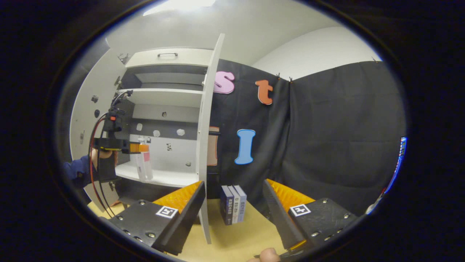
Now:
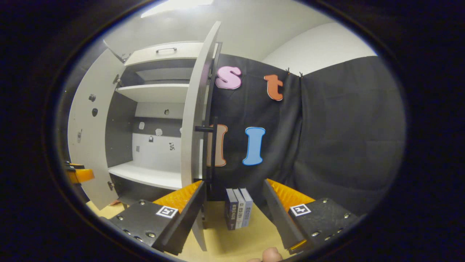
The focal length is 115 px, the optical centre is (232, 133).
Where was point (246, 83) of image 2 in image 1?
[239, 88]
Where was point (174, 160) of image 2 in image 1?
[172, 160]
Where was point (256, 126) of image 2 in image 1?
[247, 128]
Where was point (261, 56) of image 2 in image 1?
[252, 60]
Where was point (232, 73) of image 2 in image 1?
[226, 78]
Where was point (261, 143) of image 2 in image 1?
[252, 144]
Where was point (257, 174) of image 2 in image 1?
[248, 172]
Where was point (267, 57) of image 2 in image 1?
[258, 62]
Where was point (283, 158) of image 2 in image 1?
[272, 158]
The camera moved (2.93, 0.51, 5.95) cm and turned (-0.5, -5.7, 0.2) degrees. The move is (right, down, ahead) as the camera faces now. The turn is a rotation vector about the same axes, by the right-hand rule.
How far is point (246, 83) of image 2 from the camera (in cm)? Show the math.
Match in image 1: (239, 88)
Lens distortion: too large to triangulate
Estimated depth ≈ 73.7 cm
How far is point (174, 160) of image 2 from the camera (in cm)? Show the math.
Match in image 1: (172, 160)
Lens distortion: too large to triangulate
Estimated depth ≈ 59.7 cm
